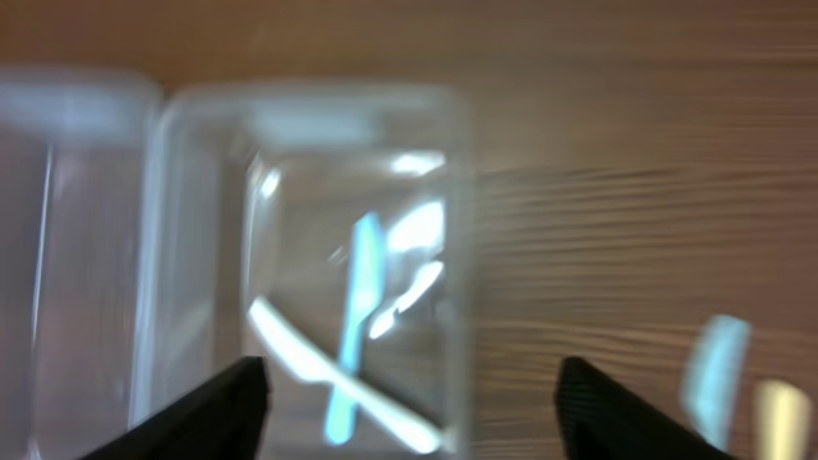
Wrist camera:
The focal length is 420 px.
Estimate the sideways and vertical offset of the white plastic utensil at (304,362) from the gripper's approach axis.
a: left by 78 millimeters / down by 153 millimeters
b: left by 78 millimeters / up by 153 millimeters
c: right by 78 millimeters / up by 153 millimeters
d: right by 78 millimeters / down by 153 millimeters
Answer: a
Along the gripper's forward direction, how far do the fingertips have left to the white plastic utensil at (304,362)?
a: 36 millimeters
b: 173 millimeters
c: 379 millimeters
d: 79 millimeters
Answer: b
